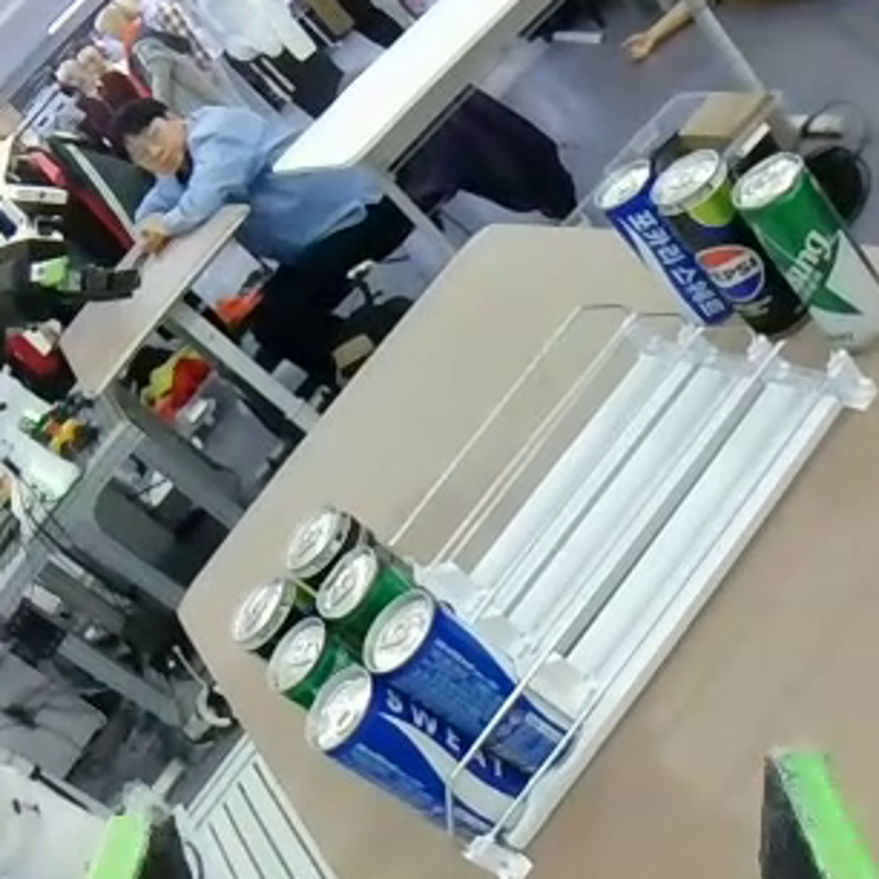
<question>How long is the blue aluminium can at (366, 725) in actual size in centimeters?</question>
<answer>12.7 centimeters</answer>
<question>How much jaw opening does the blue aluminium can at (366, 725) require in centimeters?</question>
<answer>4.8 centimeters</answer>
